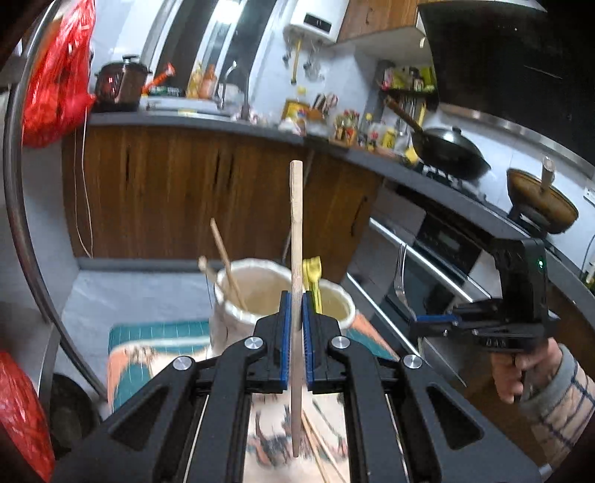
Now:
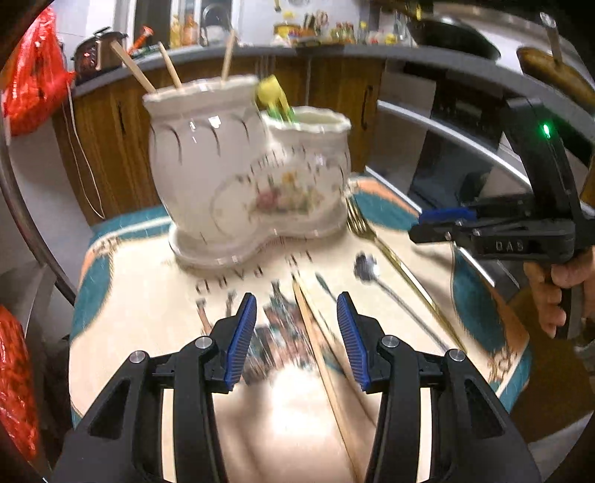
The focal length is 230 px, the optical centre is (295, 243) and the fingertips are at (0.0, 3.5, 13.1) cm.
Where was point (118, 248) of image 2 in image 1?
[154, 360]
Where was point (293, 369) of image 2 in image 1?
[301, 459]
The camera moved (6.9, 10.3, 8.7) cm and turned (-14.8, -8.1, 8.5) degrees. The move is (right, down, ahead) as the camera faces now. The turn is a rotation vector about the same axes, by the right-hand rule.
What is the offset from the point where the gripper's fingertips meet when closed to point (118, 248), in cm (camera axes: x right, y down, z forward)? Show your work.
In image 1: (154, 360)
Lens distortion: too large to triangulate
Depth by eye ≈ 19.8 cm
Right of the camera ≈ -19.4 cm
Down from the camera ≈ 0.6 cm
Offset = (right, down, depth) - fingertips = (-19.4, 0.6, 19.8) - (0.0, 3.5, 13.1) = (-19.4, -2.9, 6.7) cm
Between the fingers? no
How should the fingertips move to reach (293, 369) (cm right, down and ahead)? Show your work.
In image 1: (301, 459)
Lens distortion: too large to triangulate
Depth by eye ≈ 13.8 cm
Right of the camera ≈ -0.1 cm
Down from the camera ≈ 8.4 cm
Offset = (right, down, depth) - fingertips = (-0.1, 8.4, 13.8) - (0.0, 3.5, 13.1) = (-0.1, 4.9, 0.7) cm
Between the fingers? no
